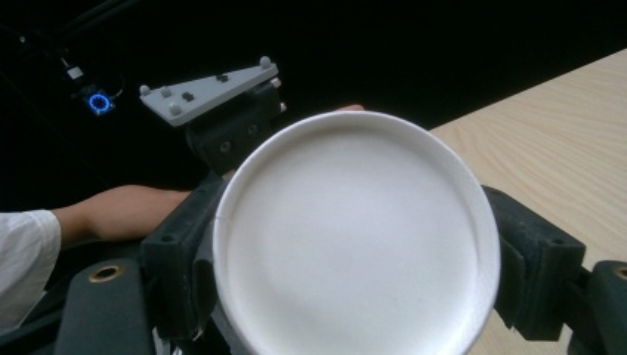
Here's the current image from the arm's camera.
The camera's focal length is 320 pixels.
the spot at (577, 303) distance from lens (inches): 2.5
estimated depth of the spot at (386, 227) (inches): 3.1
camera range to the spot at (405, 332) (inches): 2.8
